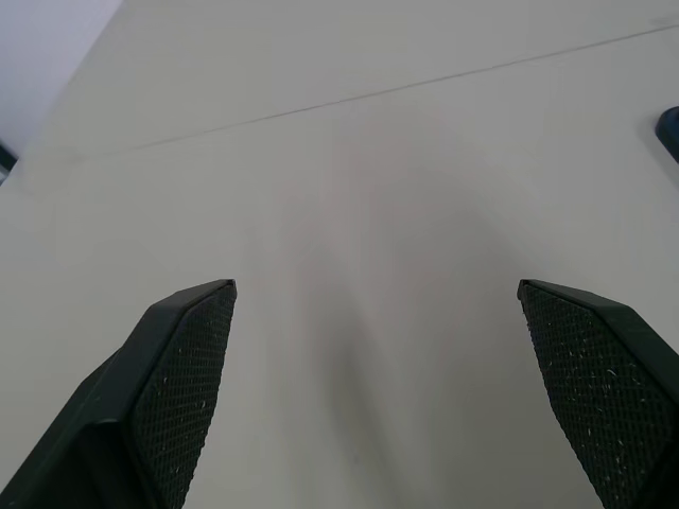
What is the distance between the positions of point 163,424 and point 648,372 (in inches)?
2.84

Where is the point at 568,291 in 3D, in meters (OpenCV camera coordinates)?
(0.047, 0.007, 0.086)

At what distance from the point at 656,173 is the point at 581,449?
18.2cm

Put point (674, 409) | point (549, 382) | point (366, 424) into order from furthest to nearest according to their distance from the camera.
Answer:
point (366, 424)
point (549, 382)
point (674, 409)

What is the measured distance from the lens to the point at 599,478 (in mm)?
70

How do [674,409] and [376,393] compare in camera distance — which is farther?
[376,393]

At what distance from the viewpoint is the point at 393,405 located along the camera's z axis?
15.4cm

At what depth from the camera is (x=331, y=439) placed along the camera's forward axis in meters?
0.150

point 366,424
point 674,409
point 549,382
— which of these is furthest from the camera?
point 366,424

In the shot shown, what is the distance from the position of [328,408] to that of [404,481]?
0.123 feet

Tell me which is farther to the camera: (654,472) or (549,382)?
(549,382)

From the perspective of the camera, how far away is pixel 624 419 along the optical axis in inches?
2.53

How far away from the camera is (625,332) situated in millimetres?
67

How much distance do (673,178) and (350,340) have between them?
0.561 feet

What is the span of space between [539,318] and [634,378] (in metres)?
0.031

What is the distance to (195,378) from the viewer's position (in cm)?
7.5

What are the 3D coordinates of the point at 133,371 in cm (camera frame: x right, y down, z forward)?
(-3.0, 1.7, 6.0)

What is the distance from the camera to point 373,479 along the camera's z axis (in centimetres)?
13.9

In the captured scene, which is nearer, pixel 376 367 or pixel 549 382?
pixel 549 382

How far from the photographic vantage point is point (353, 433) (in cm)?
15.1

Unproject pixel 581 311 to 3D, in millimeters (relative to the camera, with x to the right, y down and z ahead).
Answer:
(44, 10, 76)

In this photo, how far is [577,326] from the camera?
0.077m
